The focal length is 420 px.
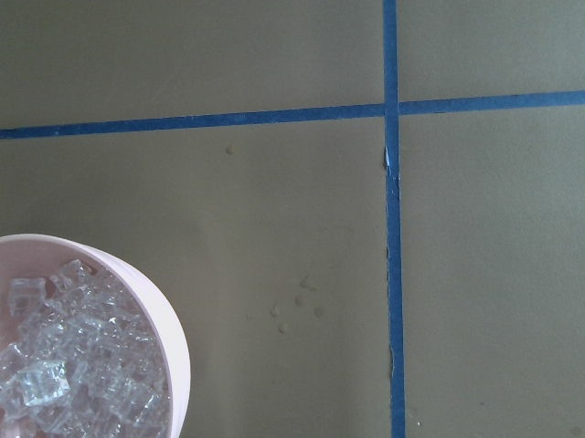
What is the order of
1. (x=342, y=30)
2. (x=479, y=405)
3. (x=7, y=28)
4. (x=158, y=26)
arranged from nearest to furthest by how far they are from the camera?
(x=479, y=405) < (x=342, y=30) < (x=158, y=26) < (x=7, y=28)

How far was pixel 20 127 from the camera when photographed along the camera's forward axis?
15.00 inches

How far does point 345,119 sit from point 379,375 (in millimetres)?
201

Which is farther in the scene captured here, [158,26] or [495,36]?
[158,26]

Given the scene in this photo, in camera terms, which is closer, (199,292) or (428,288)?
(428,288)

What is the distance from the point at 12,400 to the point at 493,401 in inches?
14.09

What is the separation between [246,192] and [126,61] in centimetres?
15.8

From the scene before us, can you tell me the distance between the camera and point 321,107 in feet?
1.107

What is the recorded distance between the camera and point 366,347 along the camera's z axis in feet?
1.069

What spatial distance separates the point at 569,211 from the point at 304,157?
19.9 centimetres

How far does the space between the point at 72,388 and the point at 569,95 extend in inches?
16.45

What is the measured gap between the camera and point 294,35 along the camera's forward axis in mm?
343

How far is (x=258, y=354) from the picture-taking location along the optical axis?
339mm

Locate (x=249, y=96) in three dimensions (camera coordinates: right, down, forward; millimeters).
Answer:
(-37, -100, 347)

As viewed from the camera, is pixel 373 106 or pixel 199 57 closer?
pixel 373 106

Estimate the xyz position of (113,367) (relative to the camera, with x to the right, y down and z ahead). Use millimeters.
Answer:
(-130, 108, 305)

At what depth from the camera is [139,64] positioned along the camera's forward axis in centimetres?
36.4

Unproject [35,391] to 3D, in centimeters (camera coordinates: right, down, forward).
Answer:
(-17.6, 11.9, 28.7)

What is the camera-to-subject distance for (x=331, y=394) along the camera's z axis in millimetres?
329

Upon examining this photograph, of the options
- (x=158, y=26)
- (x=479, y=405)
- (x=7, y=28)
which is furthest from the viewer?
(x=7, y=28)

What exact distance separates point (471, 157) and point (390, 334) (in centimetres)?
14.8

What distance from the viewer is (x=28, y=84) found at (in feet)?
1.250

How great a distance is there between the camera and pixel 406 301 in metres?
0.322
